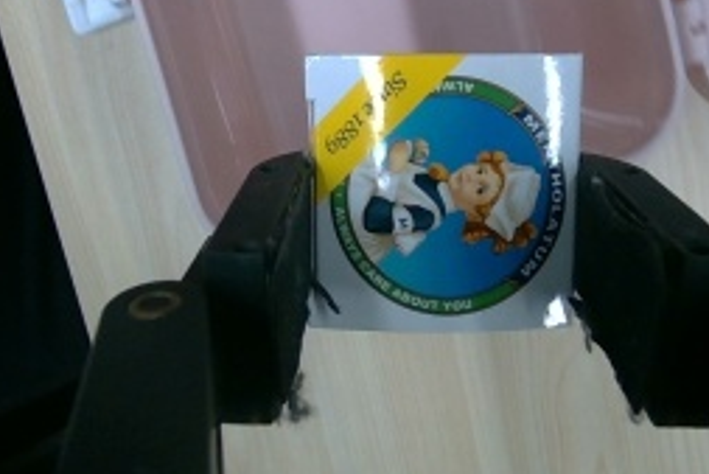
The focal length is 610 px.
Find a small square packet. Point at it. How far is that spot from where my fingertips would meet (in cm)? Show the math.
Where the fingertips would meet: at (436, 197), depth ≈ 11.2 cm
Small square packet: at (444, 130), depth ≈ 9.7 cm
Ahead = object depth − fingertip depth = 9.7 − 11.2 = -1.5 cm
Right of the fingertips ≈ 0.0 cm
Down from the fingertips ≈ -1.2 cm
Distance = √(ahead² + right² + down²) = √((-1.5)² + 0.0² + (-1.2)²) = 1.9 cm
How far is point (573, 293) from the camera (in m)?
0.100
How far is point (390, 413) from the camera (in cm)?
32.9
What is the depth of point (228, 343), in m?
0.075
